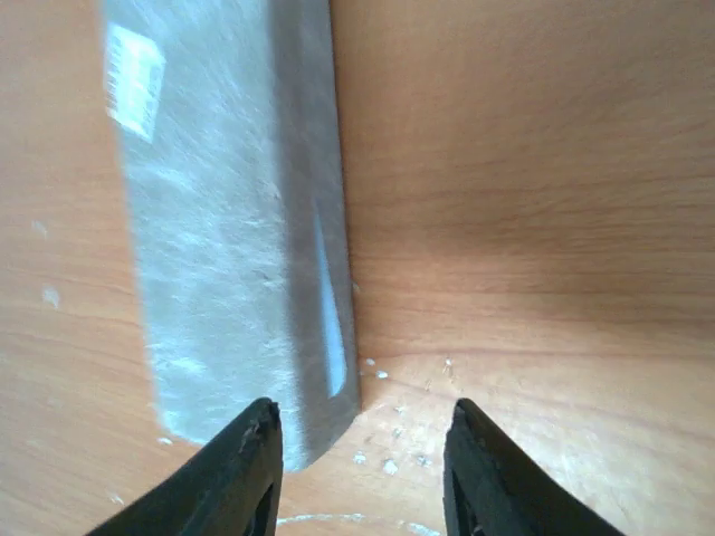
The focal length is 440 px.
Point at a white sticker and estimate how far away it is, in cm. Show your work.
Location: (135, 60)
Edges: (128, 129), (137, 34)
Size in the image = √((137 − 128)² + (129 − 34)²) = 95 px
True size ≈ 2.7 cm
Distance = focal length × true size / size in the image = 440 × 2.7 / 95 = 12.5 cm
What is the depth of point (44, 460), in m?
0.289
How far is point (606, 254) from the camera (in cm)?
10.8
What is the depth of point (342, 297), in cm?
13.7
